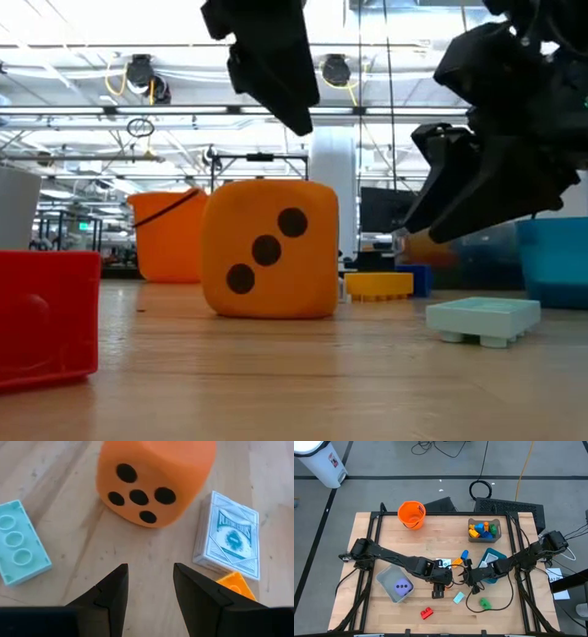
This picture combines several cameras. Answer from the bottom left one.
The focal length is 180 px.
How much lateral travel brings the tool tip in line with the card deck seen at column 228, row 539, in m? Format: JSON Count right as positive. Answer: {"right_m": 0.088}
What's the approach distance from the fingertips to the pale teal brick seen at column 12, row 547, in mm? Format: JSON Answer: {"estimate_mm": 24}
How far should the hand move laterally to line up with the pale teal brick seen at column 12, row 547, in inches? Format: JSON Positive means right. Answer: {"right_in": -3.9}
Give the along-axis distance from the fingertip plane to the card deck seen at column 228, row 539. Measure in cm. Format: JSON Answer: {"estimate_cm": 7.6}
